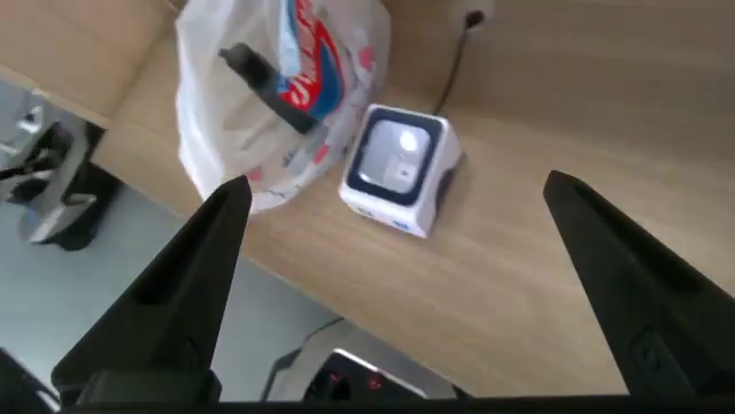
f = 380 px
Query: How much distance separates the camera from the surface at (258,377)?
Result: Estimated at 120.6cm.
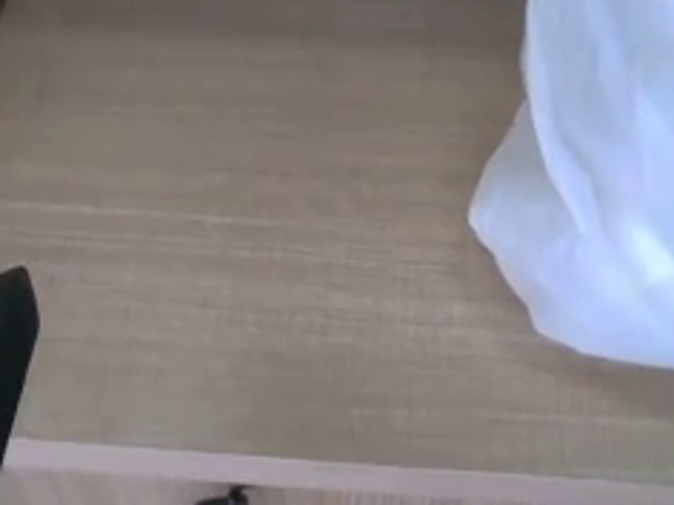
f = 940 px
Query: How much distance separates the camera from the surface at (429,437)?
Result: Estimated at 38.5cm.
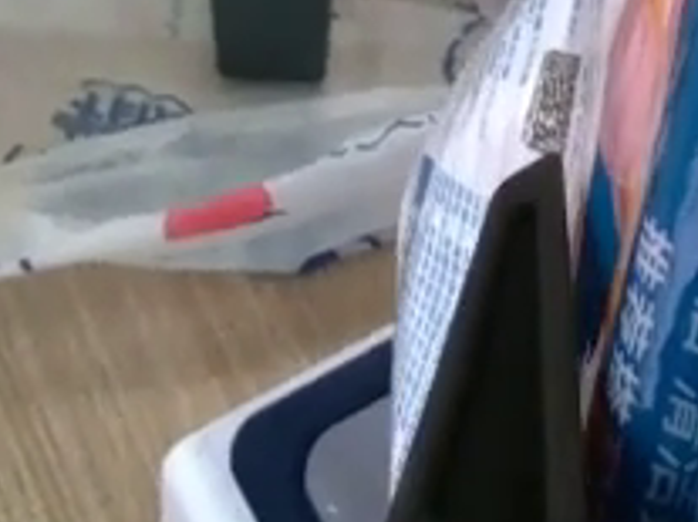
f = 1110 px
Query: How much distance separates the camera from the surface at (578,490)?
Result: Estimated at 7.8cm.
